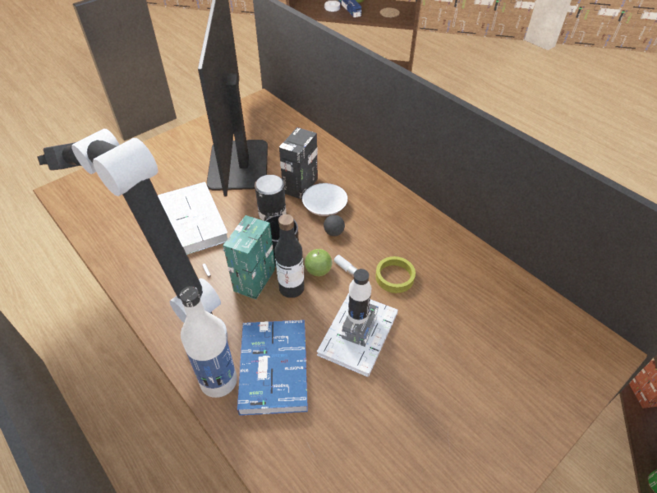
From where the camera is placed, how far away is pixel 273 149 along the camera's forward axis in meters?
1.555

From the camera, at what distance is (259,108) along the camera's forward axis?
1703 mm

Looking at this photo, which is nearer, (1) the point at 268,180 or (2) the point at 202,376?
(2) the point at 202,376

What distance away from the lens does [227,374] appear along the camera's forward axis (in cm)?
98.7

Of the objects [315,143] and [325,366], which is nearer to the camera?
[325,366]

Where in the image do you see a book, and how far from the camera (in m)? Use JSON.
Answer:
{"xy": [273, 368], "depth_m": 1.038}

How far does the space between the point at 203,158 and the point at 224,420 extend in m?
0.824

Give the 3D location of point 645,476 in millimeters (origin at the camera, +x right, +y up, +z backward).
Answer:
(980, -710, -1574)

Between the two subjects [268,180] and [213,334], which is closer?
[213,334]

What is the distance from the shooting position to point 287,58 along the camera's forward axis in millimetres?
1581

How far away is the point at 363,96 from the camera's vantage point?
4.558 ft

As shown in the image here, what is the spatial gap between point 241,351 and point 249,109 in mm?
928

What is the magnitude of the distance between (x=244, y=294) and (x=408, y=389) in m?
0.430

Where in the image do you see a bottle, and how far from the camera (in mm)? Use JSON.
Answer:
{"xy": [289, 260], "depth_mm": 1085}

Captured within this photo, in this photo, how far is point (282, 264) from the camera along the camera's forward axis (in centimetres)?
110.1

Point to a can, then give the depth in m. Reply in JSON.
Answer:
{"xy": [270, 196], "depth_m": 1.273}

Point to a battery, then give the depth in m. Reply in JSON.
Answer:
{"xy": [345, 264], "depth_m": 1.230}

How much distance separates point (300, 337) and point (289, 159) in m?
0.481

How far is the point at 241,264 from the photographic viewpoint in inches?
43.29

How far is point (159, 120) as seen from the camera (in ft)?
9.091

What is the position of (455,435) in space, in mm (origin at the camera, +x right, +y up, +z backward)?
(244, -362, -977)
